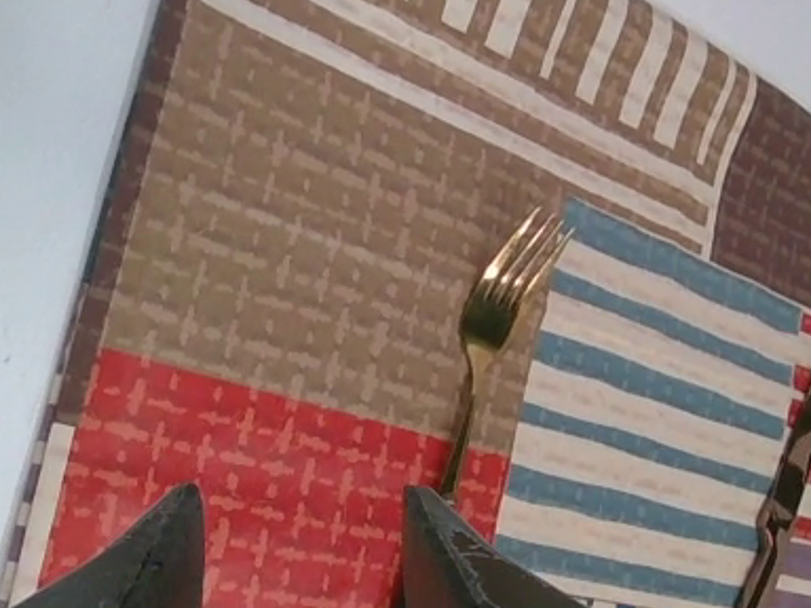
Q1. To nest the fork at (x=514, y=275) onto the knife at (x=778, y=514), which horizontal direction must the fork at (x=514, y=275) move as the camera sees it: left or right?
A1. right

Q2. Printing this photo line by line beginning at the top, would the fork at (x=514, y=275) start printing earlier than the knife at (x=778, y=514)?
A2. yes

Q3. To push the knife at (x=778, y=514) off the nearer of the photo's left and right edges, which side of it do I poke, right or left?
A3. left

